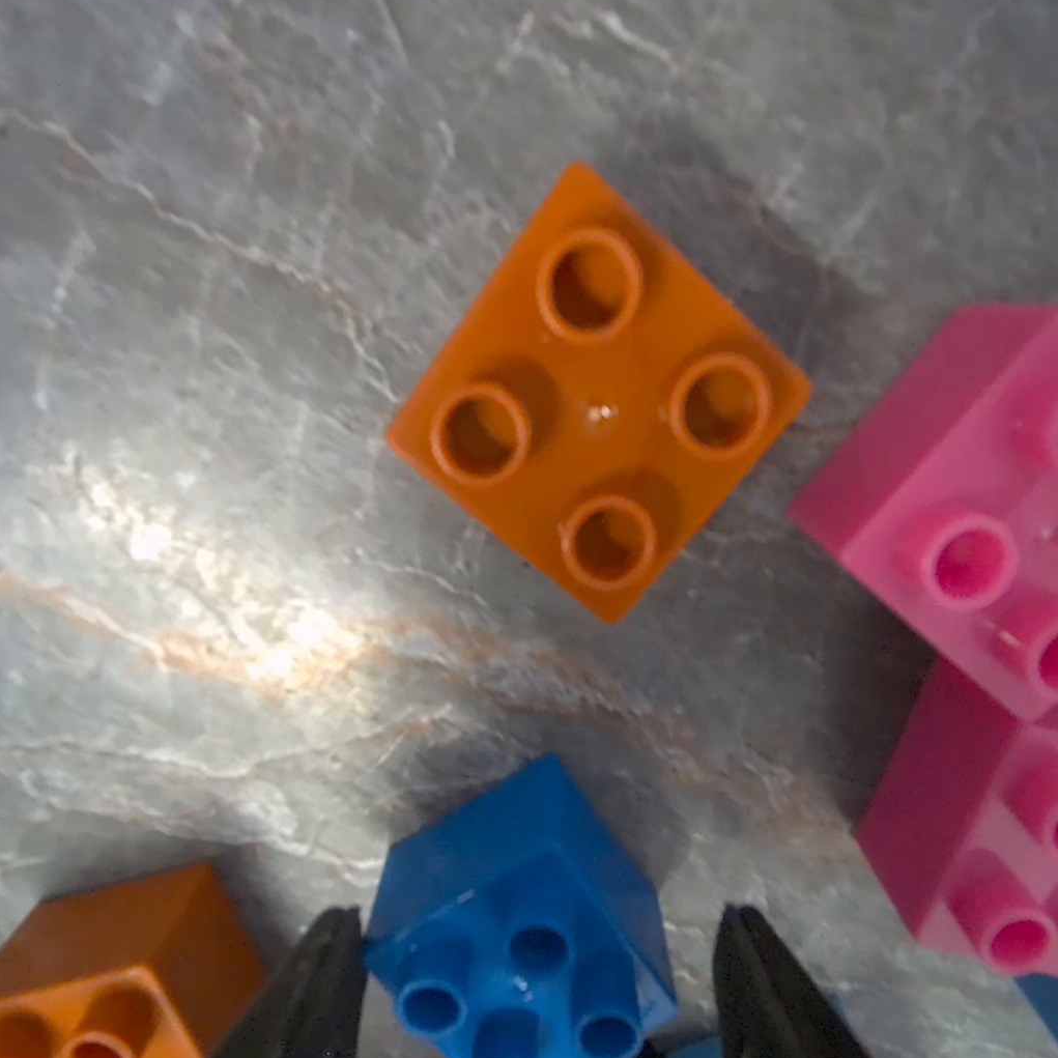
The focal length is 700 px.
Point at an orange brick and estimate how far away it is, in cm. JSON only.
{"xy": [600, 404], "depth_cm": 7.0}
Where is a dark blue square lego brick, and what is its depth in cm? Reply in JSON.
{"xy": [517, 931], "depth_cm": 8.6}
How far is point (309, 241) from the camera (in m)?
0.082
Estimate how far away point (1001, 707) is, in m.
0.085
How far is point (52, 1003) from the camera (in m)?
0.095
